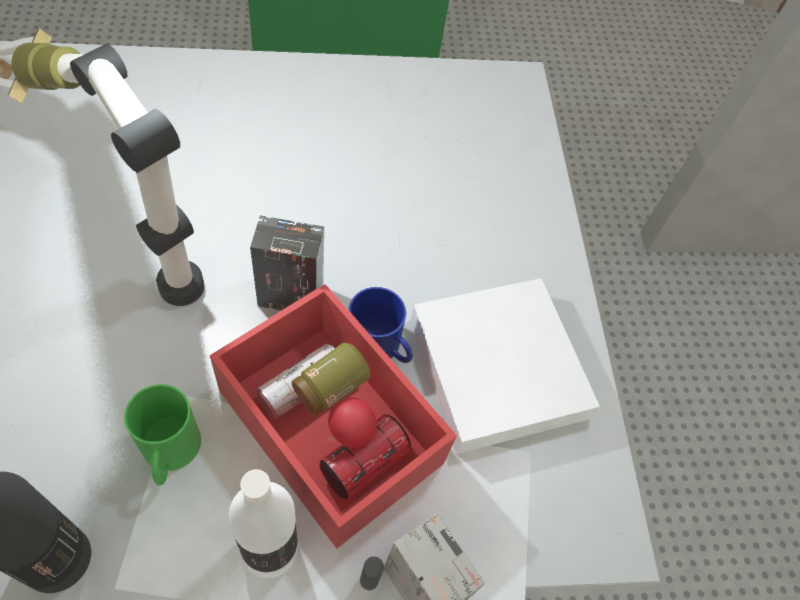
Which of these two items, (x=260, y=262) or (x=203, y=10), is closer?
(x=260, y=262)

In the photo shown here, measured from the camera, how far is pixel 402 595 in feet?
3.251

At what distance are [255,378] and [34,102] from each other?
721mm

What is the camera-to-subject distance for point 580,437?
1.149 meters

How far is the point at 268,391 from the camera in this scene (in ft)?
3.531

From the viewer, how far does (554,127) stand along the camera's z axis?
4.892 feet

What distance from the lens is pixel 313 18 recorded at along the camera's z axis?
239.5cm

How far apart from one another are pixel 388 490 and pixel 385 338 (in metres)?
0.241

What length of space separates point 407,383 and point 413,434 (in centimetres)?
11.7

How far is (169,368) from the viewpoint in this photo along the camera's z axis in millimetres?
1140

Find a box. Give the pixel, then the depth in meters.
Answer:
(501, 364), 1.142 meters

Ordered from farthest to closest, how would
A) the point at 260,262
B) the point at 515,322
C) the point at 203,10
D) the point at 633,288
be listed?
the point at 203,10
the point at 633,288
the point at 515,322
the point at 260,262

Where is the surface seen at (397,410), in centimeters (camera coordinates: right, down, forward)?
(-0.4, 16.7, 111.5)

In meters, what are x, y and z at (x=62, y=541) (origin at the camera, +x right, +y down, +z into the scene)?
(-0.402, 0.288, 0.879)

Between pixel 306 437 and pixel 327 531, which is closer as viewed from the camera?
pixel 327 531

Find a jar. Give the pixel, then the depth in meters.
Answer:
(331, 378), 1.002 meters

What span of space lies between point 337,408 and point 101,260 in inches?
20.19

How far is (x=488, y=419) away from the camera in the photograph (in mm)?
1092

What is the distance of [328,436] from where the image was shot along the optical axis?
3.626ft
